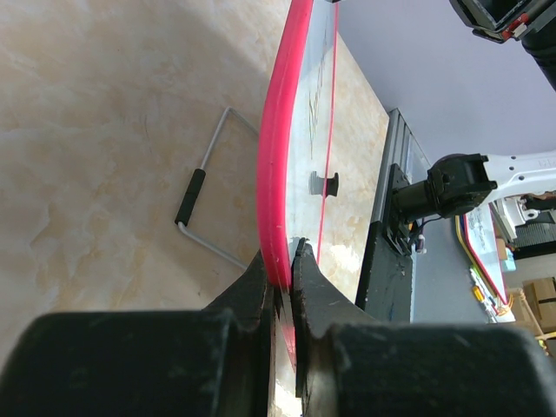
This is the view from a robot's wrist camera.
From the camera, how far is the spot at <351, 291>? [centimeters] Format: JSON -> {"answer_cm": 42.4}
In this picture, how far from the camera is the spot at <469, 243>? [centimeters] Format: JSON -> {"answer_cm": 86.2}
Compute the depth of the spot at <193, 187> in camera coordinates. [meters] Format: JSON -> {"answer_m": 0.275}
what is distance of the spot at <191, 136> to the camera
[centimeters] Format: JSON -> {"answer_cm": 29.3}
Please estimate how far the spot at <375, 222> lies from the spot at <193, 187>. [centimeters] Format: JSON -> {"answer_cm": 33.1}
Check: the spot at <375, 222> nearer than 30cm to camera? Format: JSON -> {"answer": false}
